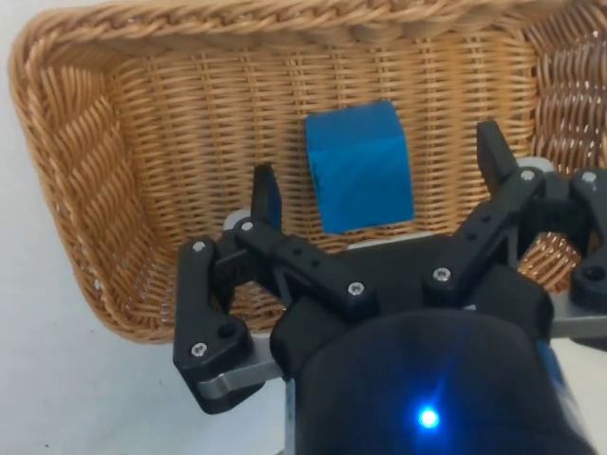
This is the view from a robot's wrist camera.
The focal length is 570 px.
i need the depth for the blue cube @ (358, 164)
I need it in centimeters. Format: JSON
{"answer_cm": 28.4}
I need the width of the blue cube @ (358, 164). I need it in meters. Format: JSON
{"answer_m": 0.049}
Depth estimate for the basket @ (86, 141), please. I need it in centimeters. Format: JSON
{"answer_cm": 30.7}
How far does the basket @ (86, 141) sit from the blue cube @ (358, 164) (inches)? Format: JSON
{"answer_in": 5.7}
